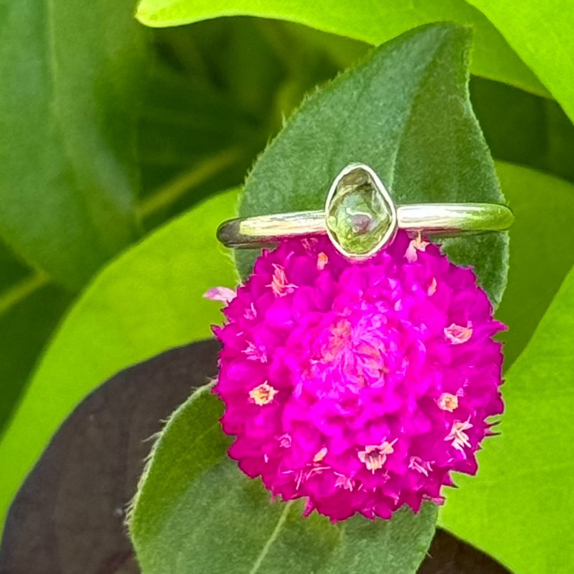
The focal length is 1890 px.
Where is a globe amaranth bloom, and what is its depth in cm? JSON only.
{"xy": [358, 374], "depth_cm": 12.6}
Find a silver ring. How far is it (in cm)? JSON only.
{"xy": [365, 218], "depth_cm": 13.1}
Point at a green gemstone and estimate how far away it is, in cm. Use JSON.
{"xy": [360, 214], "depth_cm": 13.1}
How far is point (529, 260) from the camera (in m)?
0.157
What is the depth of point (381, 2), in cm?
15.0
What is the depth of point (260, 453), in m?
0.131
